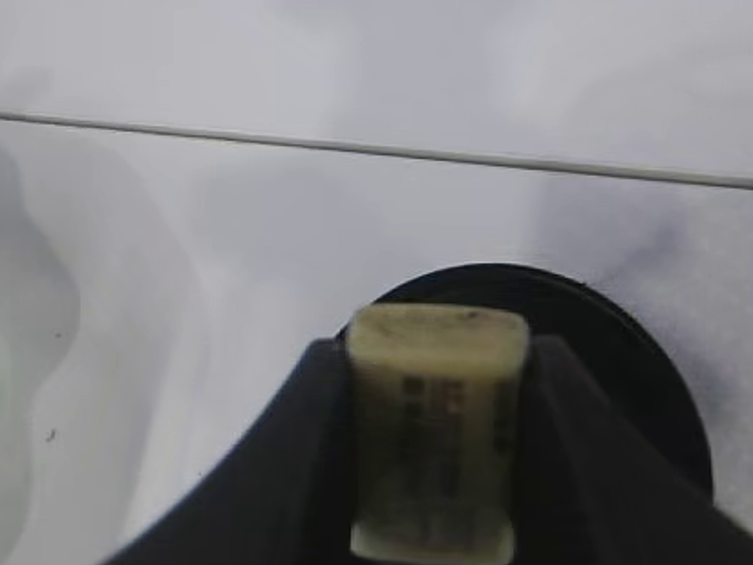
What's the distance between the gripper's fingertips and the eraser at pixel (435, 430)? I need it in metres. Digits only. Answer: 0.014
